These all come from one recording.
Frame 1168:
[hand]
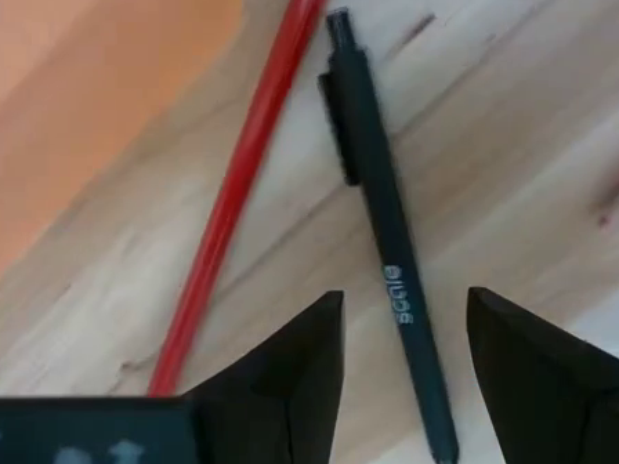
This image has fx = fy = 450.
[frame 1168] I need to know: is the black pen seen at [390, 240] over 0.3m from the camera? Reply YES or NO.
NO
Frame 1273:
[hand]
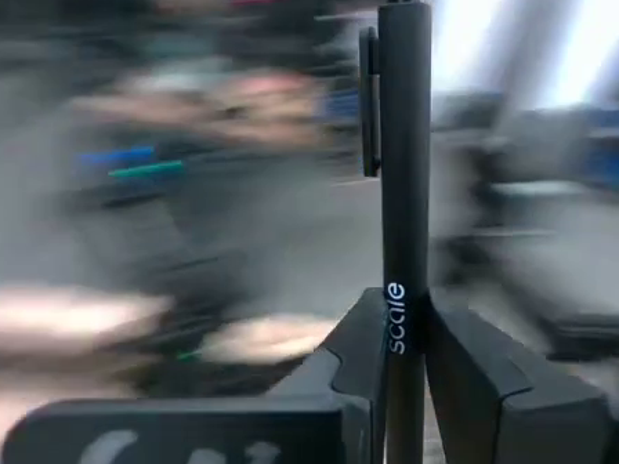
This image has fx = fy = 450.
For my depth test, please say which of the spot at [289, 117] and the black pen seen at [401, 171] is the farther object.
the spot at [289, 117]
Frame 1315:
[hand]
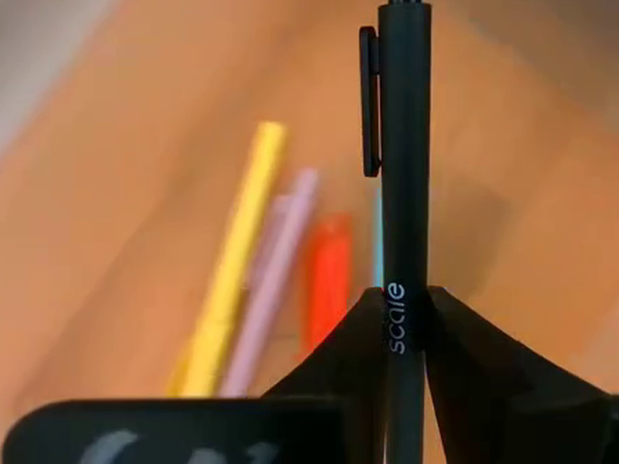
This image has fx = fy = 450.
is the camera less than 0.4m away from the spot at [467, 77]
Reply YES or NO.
YES
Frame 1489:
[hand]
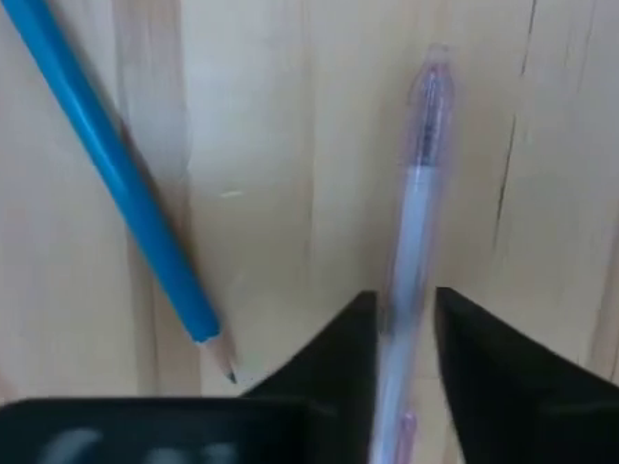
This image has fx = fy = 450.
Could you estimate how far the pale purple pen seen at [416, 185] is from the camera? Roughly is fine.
approx. 0.10m
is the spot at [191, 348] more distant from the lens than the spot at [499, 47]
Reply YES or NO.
YES
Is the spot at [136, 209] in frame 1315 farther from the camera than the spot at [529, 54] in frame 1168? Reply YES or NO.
YES
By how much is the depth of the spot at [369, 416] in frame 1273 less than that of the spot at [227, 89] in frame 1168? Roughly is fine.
0.06m
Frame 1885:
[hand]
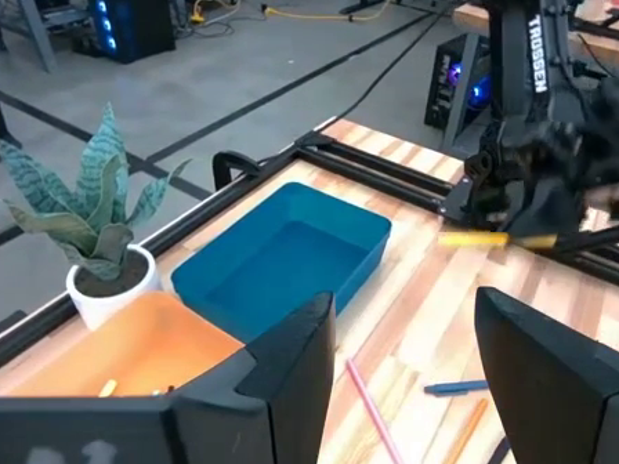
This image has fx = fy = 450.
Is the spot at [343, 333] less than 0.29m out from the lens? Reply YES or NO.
NO
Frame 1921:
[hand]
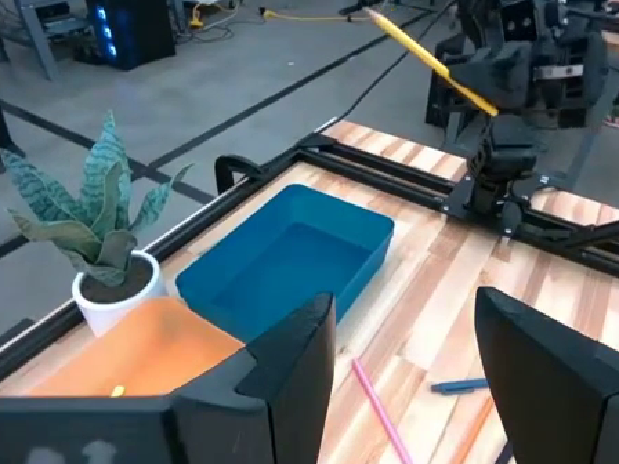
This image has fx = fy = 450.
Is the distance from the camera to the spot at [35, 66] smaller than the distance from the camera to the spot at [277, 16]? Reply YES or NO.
YES
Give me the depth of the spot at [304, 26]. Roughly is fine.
approx. 4.05m
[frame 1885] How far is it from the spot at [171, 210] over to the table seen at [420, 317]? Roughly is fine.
approx. 1.62m
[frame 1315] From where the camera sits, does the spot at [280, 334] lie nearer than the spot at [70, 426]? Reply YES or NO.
NO
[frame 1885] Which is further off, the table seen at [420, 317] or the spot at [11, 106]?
the spot at [11, 106]
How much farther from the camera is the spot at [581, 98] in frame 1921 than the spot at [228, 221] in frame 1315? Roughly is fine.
0.20m
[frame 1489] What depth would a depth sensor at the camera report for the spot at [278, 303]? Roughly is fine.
approx. 0.11m
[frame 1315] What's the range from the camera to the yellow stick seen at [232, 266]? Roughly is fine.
approx. 0.17m
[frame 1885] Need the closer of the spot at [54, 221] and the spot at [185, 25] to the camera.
the spot at [54, 221]
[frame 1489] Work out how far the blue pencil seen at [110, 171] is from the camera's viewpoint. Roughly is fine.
approx. 0.10m
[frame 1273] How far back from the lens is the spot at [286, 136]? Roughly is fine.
approx. 1.86m
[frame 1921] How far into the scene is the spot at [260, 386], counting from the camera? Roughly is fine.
approx. 0.06m
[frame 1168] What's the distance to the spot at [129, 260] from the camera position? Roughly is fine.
approx. 0.14m
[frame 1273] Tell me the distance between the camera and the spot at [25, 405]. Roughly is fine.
approx. 0.65m
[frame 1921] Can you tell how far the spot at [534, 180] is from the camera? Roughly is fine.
approx. 0.79m
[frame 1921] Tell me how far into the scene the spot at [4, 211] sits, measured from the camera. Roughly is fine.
approx. 2.10m
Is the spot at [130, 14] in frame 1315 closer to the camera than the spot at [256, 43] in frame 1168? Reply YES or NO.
NO
